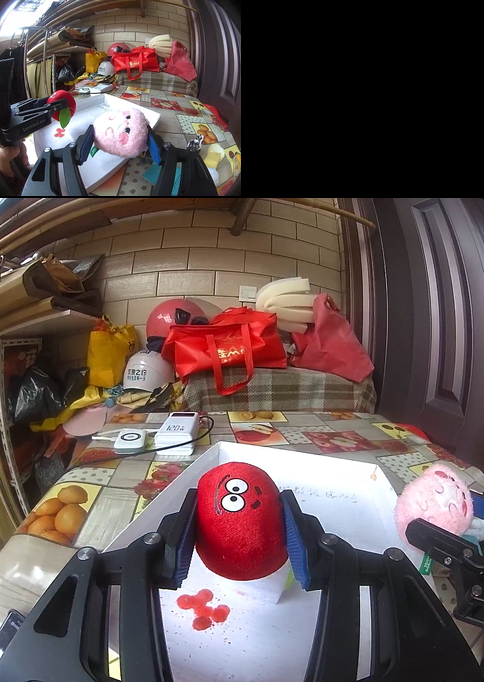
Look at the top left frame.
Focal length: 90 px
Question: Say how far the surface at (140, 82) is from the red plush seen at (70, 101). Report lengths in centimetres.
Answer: 65.2 centimeters

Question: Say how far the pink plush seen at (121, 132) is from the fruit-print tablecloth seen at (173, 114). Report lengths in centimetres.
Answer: 31.8 centimeters

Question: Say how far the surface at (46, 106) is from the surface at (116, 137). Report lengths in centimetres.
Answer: 11.8 centimeters

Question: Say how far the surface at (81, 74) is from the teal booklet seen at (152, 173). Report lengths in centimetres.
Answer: 104.1 centimeters

